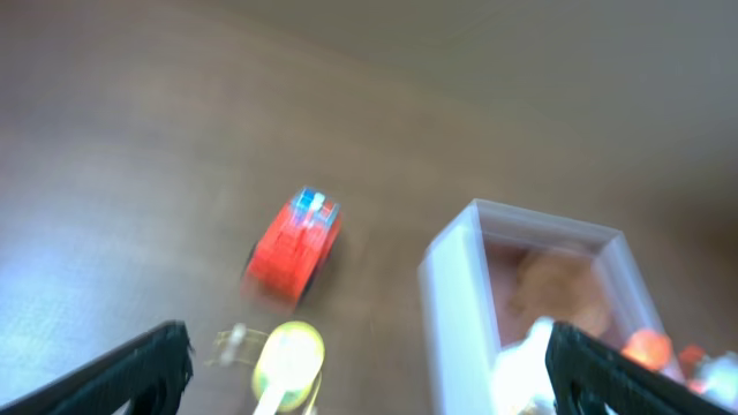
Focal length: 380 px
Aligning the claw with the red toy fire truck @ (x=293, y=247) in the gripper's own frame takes 6 centimetres to the left and 9 centimetres down.
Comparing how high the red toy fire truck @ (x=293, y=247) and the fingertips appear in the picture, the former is higher.
